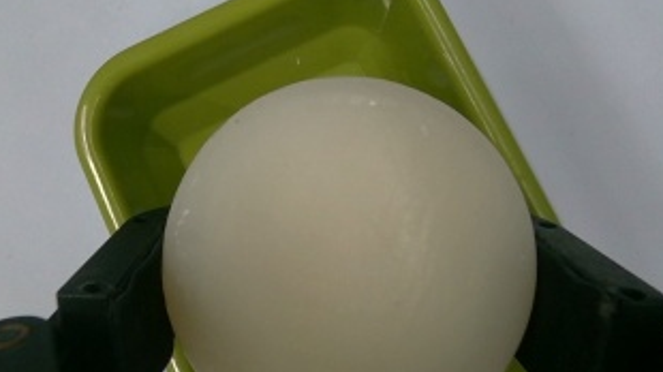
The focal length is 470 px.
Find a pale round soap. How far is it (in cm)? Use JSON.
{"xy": [349, 264], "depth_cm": 6.7}
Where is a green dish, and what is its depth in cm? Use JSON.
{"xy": [345, 18], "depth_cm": 12.2}
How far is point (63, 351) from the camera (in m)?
0.065
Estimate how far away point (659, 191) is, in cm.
13.4
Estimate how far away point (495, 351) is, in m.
0.071
